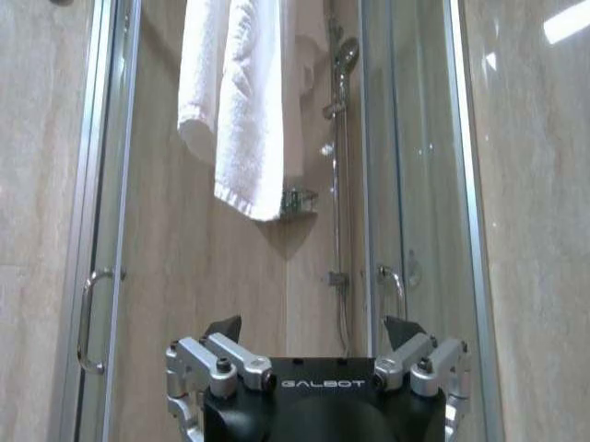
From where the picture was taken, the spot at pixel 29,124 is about 917 millimetres away.
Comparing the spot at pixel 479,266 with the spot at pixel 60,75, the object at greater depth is the spot at pixel 60,75.
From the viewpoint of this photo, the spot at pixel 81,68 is 1016 millimetres away.
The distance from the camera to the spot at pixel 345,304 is 1167 millimetres.
